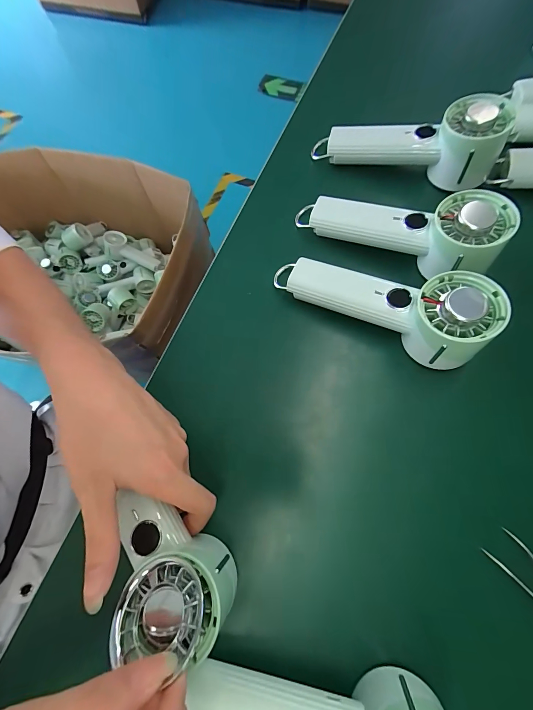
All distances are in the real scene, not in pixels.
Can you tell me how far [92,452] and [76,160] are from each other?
3.286 feet

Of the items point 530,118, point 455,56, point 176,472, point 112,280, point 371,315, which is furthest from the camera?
point 112,280

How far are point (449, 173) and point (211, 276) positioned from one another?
27.3 cm

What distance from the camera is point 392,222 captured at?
0.966 feet

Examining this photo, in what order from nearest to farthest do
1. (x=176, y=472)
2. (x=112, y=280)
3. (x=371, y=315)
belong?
(x=176, y=472) < (x=371, y=315) < (x=112, y=280)

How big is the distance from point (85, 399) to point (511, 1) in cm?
102.0

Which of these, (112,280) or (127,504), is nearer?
(127,504)

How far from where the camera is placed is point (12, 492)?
1.031ft

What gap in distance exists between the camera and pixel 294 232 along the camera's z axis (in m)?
0.35

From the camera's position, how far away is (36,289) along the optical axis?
25.3 centimetres

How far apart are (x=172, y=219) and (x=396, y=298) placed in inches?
35.15

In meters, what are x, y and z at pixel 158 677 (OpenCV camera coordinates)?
(-0.054, 0.161, 0.153)

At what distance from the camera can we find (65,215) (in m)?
1.05

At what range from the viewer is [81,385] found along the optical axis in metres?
0.20

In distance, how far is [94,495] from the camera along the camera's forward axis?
194mm

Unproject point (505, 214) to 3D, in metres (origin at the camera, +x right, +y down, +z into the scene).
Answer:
(0.202, -0.119, 0.260)

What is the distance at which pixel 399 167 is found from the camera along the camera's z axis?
347mm

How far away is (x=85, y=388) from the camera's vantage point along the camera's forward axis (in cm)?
20.2

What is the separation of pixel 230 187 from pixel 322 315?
4.142ft

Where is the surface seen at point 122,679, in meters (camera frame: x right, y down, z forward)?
(-0.071, 0.160, 0.151)

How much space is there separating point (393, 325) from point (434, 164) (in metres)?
0.20

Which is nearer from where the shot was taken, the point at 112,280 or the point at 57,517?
the point at 57,517

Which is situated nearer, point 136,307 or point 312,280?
point 312,280
